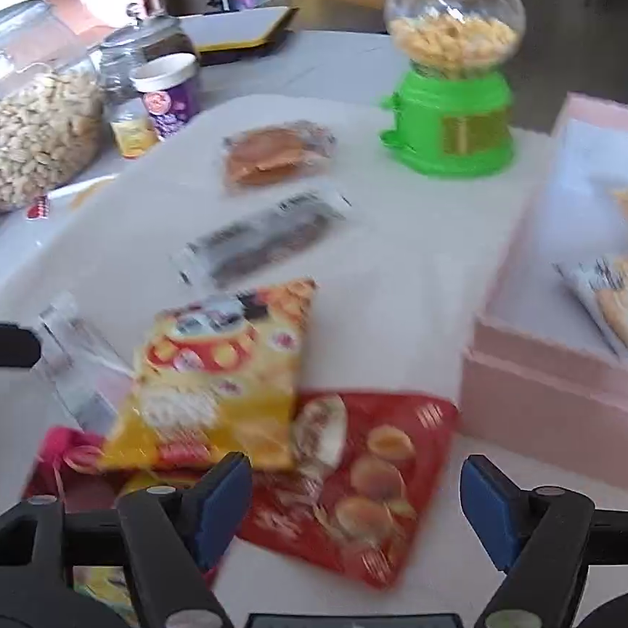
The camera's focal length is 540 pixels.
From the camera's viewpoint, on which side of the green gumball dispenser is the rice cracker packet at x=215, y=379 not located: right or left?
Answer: right
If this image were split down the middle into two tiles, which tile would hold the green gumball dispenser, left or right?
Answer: right
